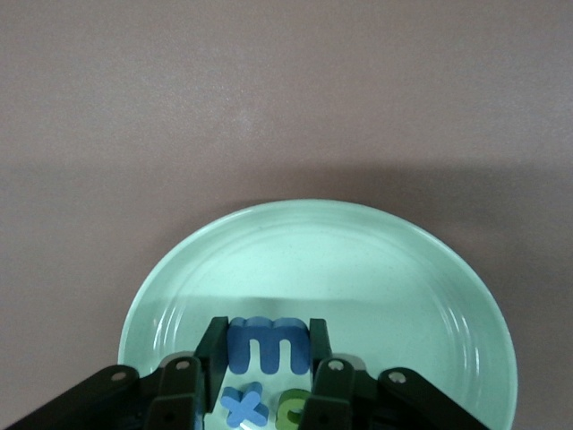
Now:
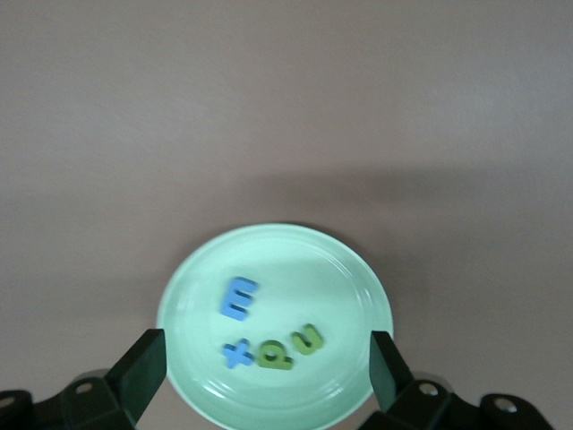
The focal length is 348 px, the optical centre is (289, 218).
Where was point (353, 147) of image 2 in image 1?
[469, 75]
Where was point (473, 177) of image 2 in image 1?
out of view
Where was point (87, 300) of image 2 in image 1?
[24, 300]
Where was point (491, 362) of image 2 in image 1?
out of view
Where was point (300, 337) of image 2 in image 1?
hidden
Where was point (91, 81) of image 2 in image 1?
out of view
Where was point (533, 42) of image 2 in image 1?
out of view
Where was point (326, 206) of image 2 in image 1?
[410, 177]
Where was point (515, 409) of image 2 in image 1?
on the gripper
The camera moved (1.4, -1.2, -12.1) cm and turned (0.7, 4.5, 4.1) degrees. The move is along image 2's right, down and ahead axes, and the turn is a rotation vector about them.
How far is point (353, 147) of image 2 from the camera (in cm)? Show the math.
Same point in image 1: (469, 75)
Lens distortion: small
Without the rotation = (469, 75) rotated by (-0.7, -4.5, -4.1) degrees = (425, 74)
Disparity in y = 74 - 147 = -73 px
Pixels from centre = 74 - 218 = -144 px
Depth = (focal length * move down - pixels from centre * move ahead) / disparity = (348 * (-1.2) - (-144) * (-12.1)) / (-73) = (-417.6 - 1742.4) / (-73) = -2160 / (-73) = 29.6 cm
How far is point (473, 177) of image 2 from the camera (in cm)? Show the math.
Same point in image 1: out of view, so can't triangulate
Estimated depth ~ 29.8 cm
